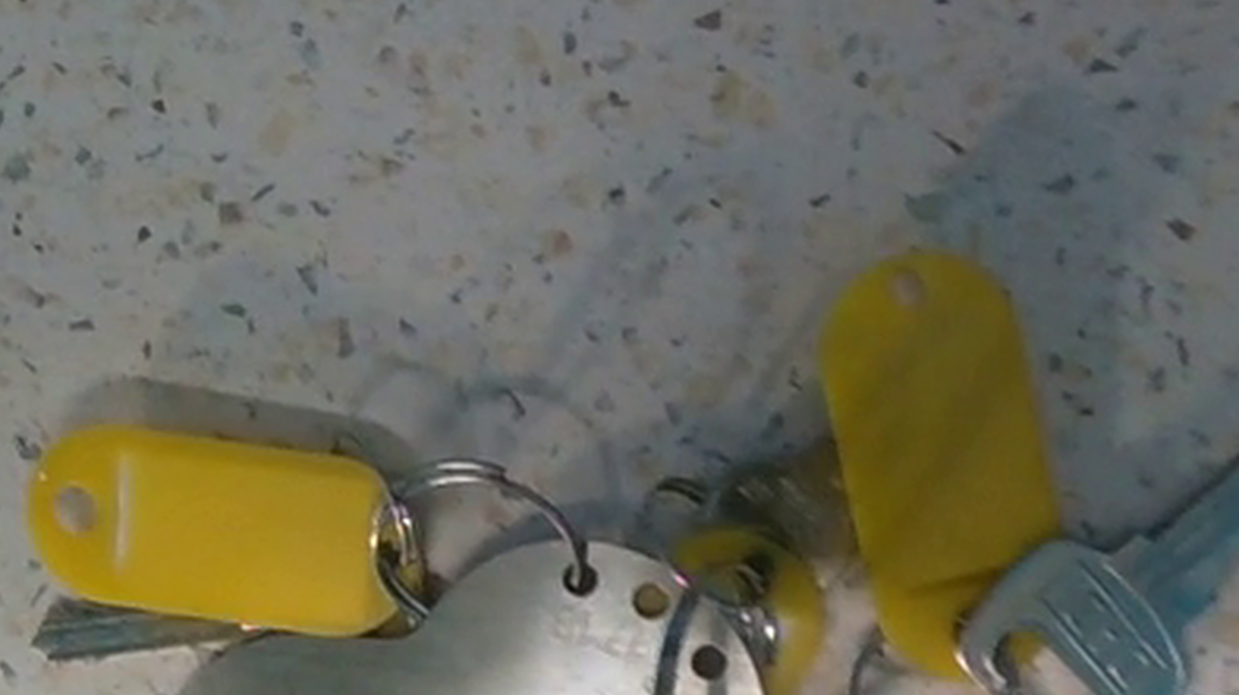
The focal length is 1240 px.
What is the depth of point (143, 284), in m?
0.152
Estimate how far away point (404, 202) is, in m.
0.147
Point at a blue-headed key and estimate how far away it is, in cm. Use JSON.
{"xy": [1114, 614], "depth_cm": 13.8}
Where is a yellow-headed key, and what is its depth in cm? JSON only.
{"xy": [171, 523], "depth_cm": 14.7}
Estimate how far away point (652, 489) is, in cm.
14.6
